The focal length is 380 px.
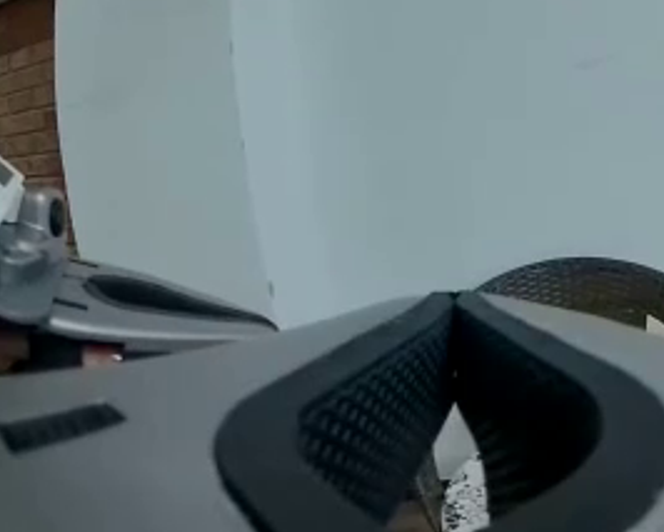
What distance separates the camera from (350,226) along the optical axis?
774mm

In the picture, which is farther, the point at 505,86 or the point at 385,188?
the point at 385,188

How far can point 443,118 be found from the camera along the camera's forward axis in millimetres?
644

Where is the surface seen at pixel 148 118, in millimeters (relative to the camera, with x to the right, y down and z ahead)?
(-316, -218, 604)

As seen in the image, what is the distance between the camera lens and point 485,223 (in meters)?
0.70

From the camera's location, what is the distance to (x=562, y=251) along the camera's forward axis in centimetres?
68.1

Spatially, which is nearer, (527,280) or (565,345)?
(565,345)

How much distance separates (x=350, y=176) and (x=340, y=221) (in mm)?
94

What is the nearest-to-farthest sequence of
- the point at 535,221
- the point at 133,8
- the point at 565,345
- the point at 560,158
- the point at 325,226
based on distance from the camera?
1. the point at 565,345
2. the point at 133,8
3. the point at 560,158
4. the point at 535,221
5. the point at 325,226

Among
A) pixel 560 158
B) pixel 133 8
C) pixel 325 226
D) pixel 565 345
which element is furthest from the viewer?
pixel 325 226

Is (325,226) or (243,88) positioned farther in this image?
(325,226)

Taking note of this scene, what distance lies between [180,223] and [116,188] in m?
0.15

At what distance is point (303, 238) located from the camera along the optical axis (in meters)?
0.77

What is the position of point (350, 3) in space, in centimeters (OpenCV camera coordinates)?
(1.0, -48.5, 60.7)

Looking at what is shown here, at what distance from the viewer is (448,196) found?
0.70 meters

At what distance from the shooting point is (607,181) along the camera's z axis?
0.60m

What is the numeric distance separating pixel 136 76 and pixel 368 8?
437 millimetres

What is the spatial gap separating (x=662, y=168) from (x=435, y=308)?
31.14 inches

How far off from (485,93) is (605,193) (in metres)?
0.32

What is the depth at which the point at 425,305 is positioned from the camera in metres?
0.11

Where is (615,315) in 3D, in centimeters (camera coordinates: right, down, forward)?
(50.1, 13.3, 60.4)

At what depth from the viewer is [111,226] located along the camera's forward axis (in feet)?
2.33

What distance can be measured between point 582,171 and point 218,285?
2.278 ft
